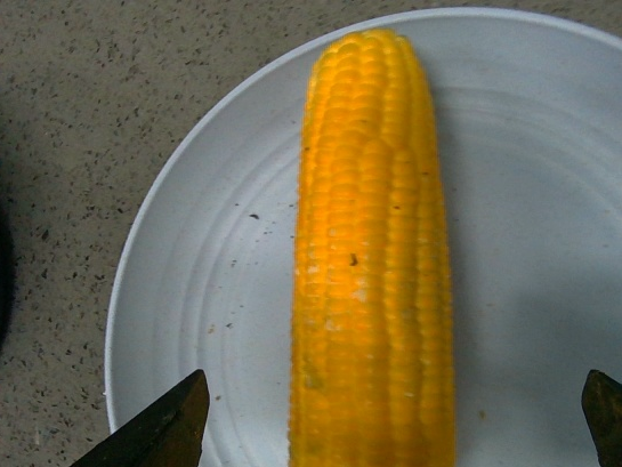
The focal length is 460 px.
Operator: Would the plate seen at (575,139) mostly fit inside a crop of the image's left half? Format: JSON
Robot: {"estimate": "no"}
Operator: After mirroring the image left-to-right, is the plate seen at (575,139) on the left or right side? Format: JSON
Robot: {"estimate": "left"}
